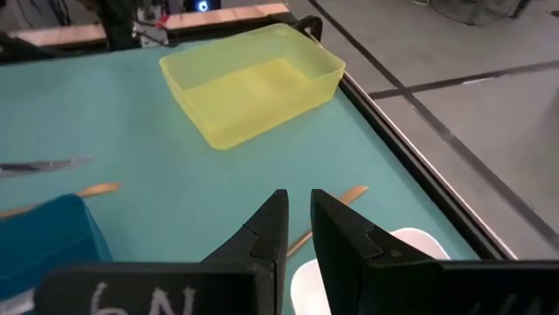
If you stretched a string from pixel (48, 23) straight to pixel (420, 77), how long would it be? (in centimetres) My estimate is 227.5 cm.
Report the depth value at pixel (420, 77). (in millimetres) Close to 2071 mm.
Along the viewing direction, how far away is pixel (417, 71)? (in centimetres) The depth is 212.2 cm.
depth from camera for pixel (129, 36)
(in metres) It's 0.557 m away.
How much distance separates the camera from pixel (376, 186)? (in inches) I'd say 15.2 in.
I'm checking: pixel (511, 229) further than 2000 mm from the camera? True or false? False
